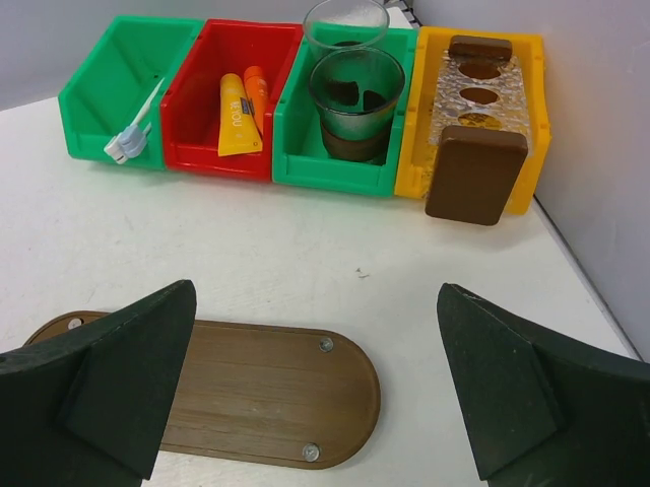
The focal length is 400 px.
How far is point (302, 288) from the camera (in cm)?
37.1
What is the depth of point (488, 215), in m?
0.317
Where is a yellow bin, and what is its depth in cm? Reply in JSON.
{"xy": [418, 152], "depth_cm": 35.8}
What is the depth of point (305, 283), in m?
0.373
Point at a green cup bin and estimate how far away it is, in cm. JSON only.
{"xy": [140, 51], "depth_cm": 50.0}
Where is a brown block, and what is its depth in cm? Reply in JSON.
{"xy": [479, 161], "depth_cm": 28.4}
